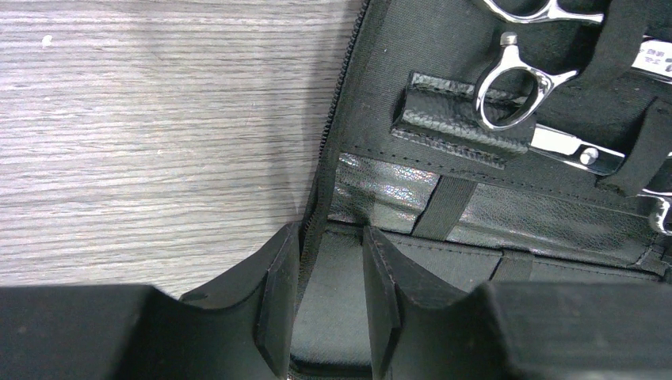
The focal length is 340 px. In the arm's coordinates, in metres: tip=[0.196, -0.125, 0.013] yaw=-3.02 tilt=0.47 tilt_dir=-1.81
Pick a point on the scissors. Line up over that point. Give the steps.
Scissors: at (651, 63)
Where the gripper would land: (328, 231)
Offset right in the image ≈ 0.122 m
Offset up in the image ≈ 0.070 m
Image right, in the arm's axes = (cos(yaw), sin(yaw)) = (cos(-3.02), sin(-3.02)) = (-0.993, -0.121)
Image up, in the arm's axes = (-sin(yaw), cos(yaw)) = (0.121, -0.993)
Move = offset right * image right + offset up * image up = 0.122 * (-0.993, -0.121) + 0.070 * (0.121, -0.993) = (-0.113, -0.084) m
Goal = tip + move = (0.196, -0.125) + (-0.113, -0.084) = (0.083, -0.209) m
Length of the move = sqrt((-0.113)^2 + (-0.084)^2) = 0.141 m
Lined up already (within 0.02 m)? 0.141 >= 0.02, so no
